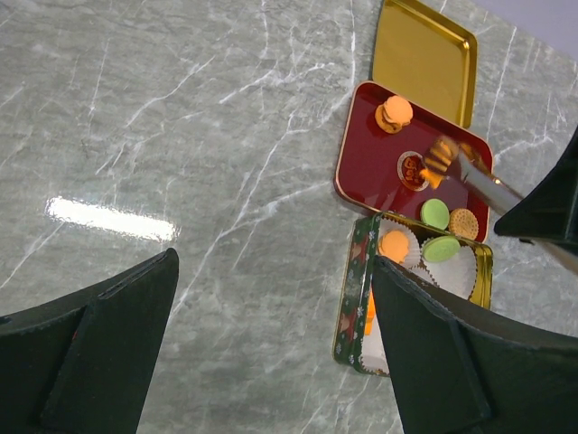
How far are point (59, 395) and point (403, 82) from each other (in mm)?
528

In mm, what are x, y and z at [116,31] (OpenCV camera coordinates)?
(-180, -197, 367)

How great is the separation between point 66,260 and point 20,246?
38 millimetres

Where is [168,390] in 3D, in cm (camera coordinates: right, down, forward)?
(-11.1, 15.9, 32.7)

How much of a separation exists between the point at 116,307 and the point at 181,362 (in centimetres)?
26.8

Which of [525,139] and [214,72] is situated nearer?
[214,72]

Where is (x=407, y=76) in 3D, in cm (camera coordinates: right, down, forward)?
(17.3, -20.5, 50.5)

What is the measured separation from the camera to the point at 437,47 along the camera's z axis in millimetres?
538

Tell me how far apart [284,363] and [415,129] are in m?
0.349

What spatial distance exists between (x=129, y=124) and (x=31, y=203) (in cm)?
11.6

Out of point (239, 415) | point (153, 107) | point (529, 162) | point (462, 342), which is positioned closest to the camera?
point (462, 342)

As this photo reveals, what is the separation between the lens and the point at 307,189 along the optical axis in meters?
0.415

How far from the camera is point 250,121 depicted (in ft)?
1.327

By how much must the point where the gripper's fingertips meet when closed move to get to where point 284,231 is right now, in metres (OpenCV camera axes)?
(0.003, -0.005, 0.247)

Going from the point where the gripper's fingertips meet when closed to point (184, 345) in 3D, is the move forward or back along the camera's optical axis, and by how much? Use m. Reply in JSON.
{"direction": "forward", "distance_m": 0.189}

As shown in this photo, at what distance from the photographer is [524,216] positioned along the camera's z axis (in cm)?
30.7

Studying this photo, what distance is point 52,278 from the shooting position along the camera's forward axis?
0.309 meters

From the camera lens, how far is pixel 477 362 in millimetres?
66

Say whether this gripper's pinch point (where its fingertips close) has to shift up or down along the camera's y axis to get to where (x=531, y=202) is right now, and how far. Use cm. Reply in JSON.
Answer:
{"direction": "up", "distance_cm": 3.3}

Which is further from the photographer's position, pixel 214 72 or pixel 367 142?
pixel 367 142

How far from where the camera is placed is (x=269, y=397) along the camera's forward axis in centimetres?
35.9

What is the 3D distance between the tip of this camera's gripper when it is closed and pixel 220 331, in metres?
0.233

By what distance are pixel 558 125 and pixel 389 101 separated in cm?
38.7

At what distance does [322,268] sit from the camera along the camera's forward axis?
40.5 cm

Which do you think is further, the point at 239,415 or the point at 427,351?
the point at 239,415

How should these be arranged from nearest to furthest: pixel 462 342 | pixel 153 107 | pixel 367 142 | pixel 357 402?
pixel 462 342
pixel 153 107
pixel 357 402
pixel 367 142

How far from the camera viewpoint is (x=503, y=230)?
1.064 ft
